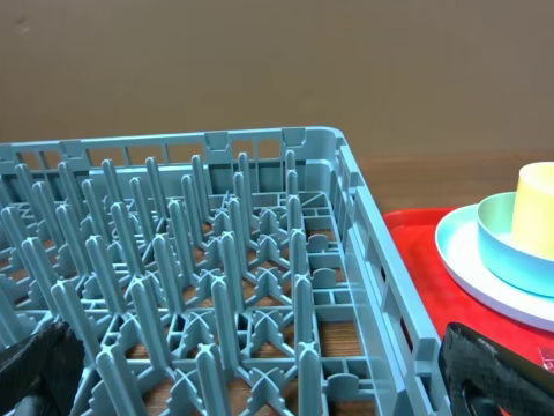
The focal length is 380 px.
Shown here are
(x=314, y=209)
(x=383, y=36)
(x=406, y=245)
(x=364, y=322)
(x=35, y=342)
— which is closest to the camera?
(x=35, y=342)

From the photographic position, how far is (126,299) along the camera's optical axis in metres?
0.333

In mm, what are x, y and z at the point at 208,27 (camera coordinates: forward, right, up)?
(526, -98, 256)

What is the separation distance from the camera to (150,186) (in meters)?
0.471

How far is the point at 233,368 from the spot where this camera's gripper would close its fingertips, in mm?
189

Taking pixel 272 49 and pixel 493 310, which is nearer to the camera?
pixel 493 310

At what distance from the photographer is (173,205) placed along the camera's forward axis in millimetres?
328

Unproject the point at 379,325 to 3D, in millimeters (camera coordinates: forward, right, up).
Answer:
(227, 61, -70)

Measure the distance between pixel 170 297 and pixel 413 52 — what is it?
479 millimetres

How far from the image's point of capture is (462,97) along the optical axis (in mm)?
579

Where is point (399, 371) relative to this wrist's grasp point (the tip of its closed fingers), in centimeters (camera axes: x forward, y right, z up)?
(10.1, 6.9, -5.1)

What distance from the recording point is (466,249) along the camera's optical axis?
380 millimetres

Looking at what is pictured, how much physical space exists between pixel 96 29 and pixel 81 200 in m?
0.260

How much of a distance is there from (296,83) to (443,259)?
341 millimetres

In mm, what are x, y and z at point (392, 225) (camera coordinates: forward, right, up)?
(437, 133, -21)

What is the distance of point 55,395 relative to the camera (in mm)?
82

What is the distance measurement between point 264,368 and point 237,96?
42.3 centimetres

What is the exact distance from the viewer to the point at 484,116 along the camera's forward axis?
0.593 m

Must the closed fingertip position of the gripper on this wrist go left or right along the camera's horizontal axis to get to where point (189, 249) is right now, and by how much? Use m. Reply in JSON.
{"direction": "left", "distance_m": 0.077}

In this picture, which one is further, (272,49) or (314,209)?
(272,49)

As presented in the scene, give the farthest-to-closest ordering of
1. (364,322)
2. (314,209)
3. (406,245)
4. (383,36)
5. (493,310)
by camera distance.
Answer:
(383,36)
(314,209)
(406,245)
(493,310)
(364,322)

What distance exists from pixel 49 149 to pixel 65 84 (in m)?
0.165

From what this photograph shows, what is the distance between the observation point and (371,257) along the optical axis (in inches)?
10.24

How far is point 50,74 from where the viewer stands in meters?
0.553

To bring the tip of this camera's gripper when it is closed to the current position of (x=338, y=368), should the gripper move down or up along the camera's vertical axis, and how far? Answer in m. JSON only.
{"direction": "down", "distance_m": 0.077}

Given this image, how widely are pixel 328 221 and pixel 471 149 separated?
340 millimetres

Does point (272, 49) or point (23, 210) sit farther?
point (272, 49)
